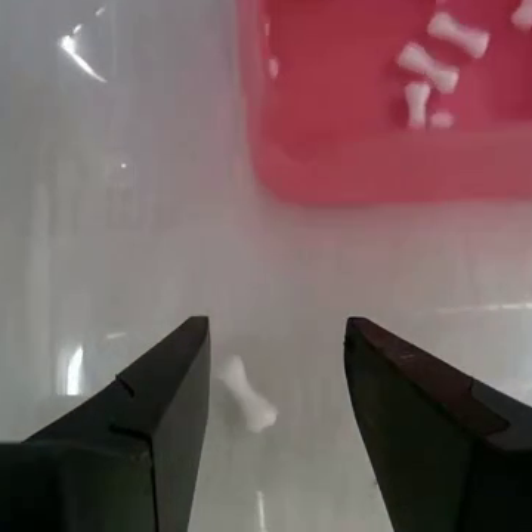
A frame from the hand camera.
To reach the horizontal middle of the picture, the small white bone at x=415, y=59 must slide left.
Left/right direction to push the pink bin at x=308, y=113 to the small white bone: right.
Gripper direction (vertical, image) to get away from the pink bin at x=308, y=113: down.
